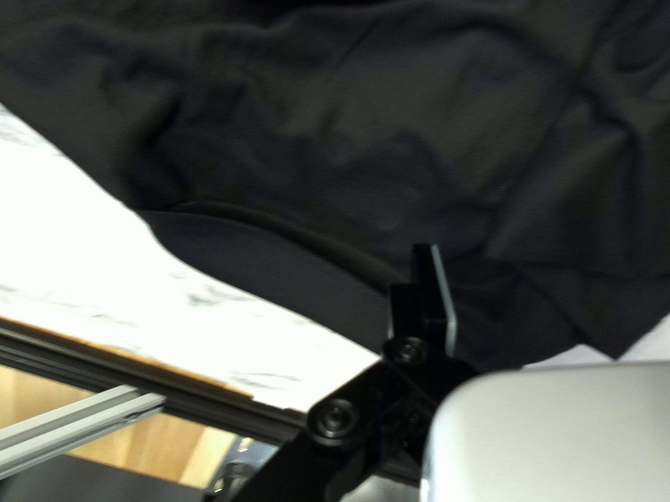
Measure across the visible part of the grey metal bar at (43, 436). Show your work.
Physical size ≈ 2.5 cm
Edge pixels: (36, 416), (52, 457)
Apparent size = √((52 - 36)² + (457 - 416)²) = 44 px
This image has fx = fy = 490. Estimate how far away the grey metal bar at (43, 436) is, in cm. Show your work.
Depth = focal length · physical size / apparent size = 490 · 2.5 / 44 = 27.8 cm
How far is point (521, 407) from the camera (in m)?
0.071
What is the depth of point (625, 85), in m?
0.174
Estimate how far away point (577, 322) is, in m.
0.227
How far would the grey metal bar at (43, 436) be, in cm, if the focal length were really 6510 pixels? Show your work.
Depth = focal length · physical size / apparent size = 6510 · 2.5 / 44 = 369.9 cm
